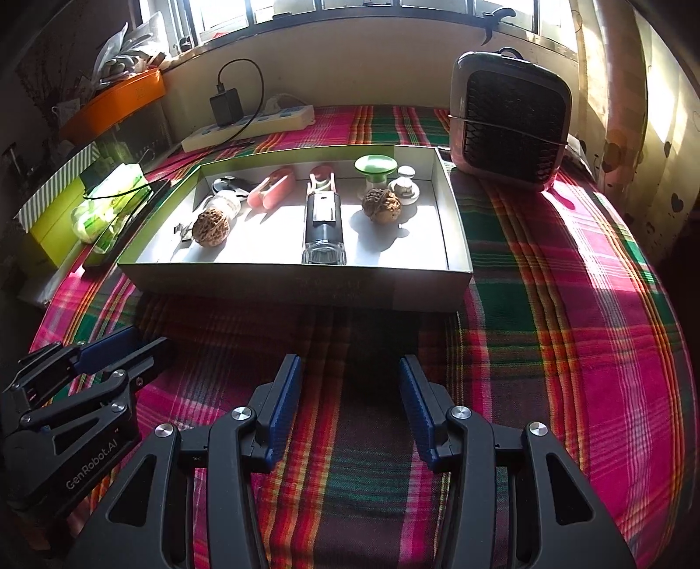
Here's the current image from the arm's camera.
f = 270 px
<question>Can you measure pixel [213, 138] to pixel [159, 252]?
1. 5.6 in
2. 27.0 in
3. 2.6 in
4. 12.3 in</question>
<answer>4.</answer>
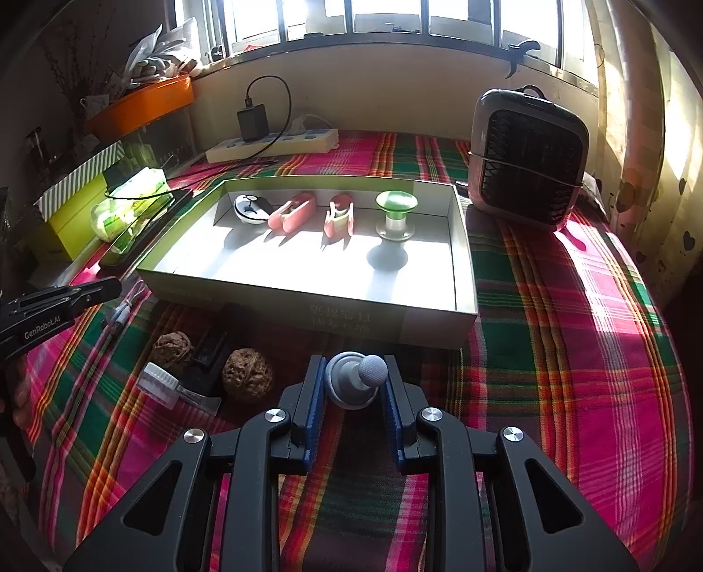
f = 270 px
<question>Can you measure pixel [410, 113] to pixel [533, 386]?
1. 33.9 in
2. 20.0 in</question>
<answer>2.</answer>
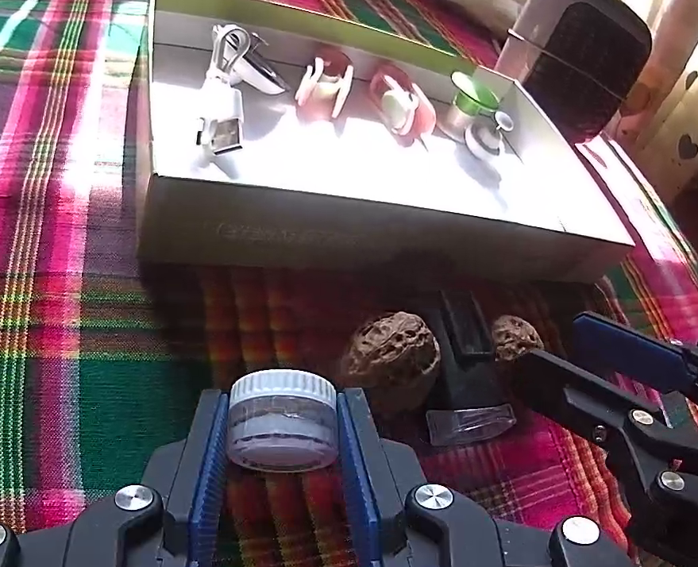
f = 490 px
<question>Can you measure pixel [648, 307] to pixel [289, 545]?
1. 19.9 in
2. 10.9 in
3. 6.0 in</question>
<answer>2.</answer>
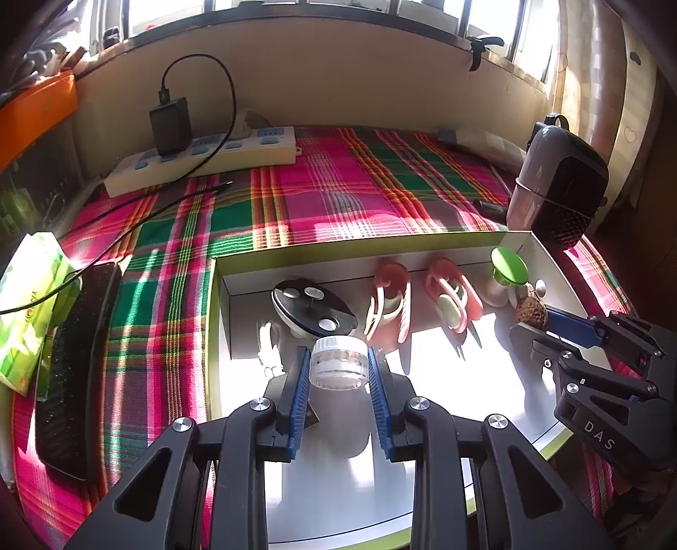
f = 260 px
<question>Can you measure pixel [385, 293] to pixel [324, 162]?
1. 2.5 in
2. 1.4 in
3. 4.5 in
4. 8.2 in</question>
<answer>4.</answer>
